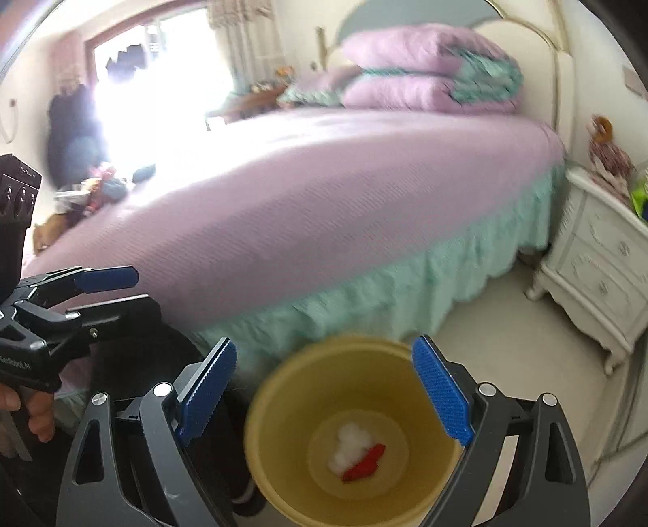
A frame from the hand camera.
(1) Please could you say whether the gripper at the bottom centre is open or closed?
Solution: It is open.
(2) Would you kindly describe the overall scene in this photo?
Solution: The photo shows a bright bedroom with a large bed covered in a pink-purple spread and a ruffled mint-green skirt, with folded bedding piled near the headboard. An ornate white nightstand stands to the right, and a sunlit window is at the back left. In the foreground, black grippers with blue pads are visible near a yellow container with a white and red item inside.
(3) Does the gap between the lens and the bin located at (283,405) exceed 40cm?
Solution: no
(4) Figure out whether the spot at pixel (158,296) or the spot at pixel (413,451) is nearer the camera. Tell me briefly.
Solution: The nearer one is the spot at pixel (158,296).
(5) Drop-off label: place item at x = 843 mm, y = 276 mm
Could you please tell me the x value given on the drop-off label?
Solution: 843 mm
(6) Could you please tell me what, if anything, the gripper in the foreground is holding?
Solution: The gripper does not appear to be holding anything between its blue-padded jaws.
